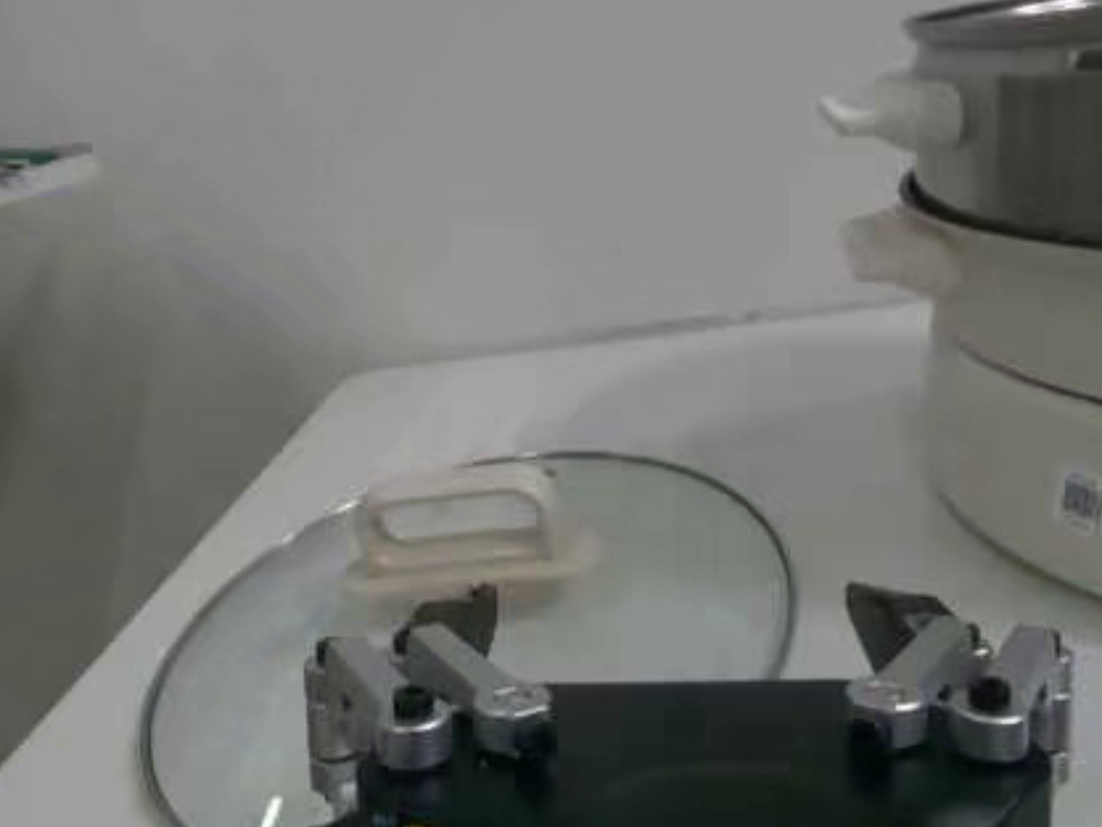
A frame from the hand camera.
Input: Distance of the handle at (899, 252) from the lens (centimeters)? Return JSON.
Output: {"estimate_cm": 36.4}
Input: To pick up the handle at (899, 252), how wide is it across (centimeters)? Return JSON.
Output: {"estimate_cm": 3.0}
